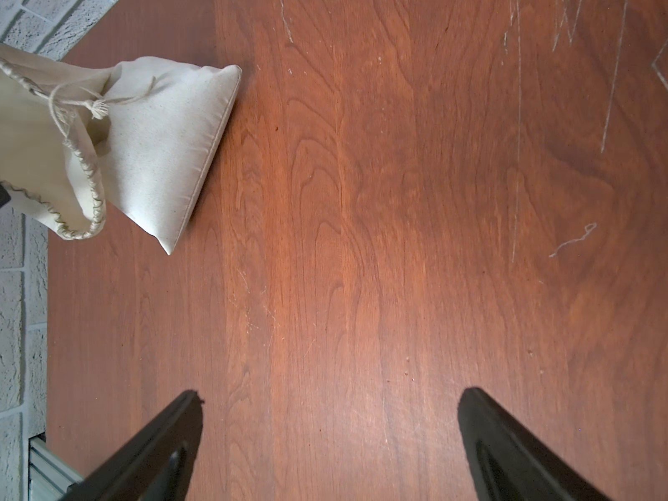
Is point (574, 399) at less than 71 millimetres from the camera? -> No
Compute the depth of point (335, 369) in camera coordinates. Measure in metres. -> It's 0.236 metres away.
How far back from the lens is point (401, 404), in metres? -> Maybe 0.208 metres.
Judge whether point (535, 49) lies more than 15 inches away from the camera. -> No
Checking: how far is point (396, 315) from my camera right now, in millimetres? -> Somewhere near 212 millimetres.
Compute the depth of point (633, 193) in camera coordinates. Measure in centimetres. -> It's 15.0 centimetres away.
